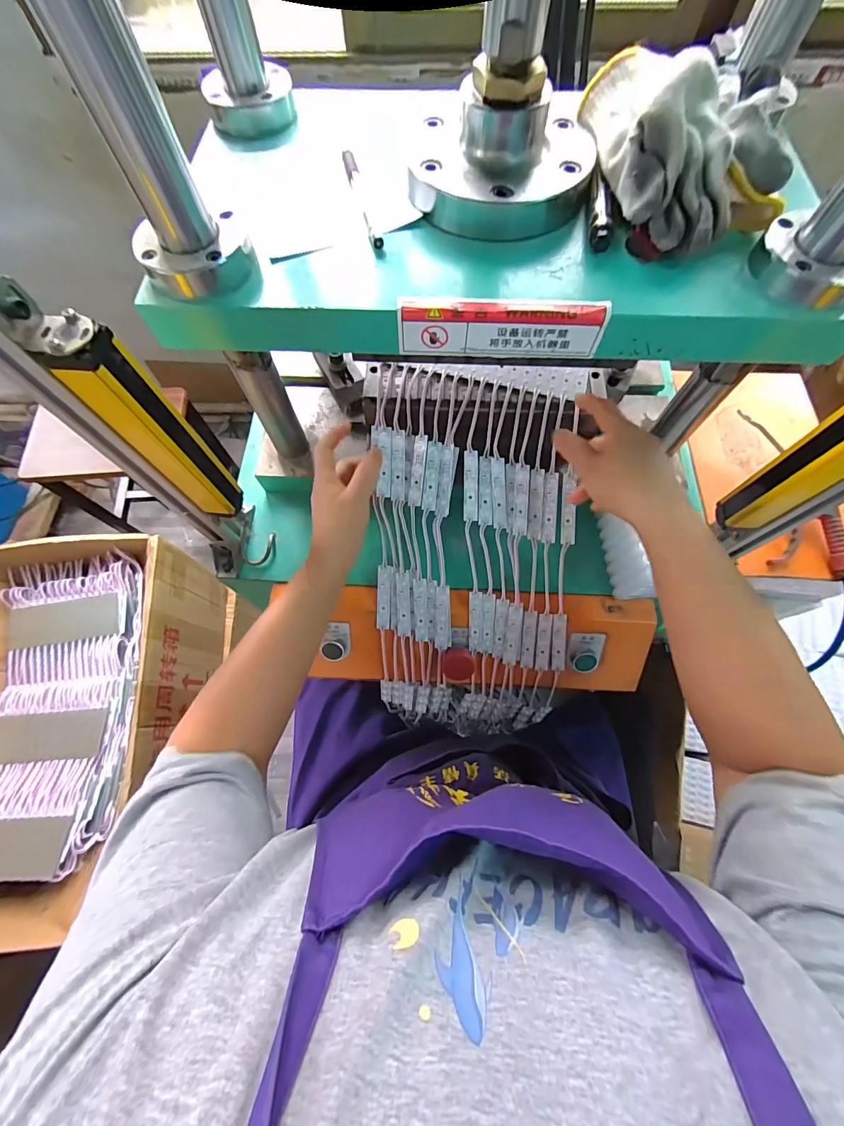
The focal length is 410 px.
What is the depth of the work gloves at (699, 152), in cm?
29.5
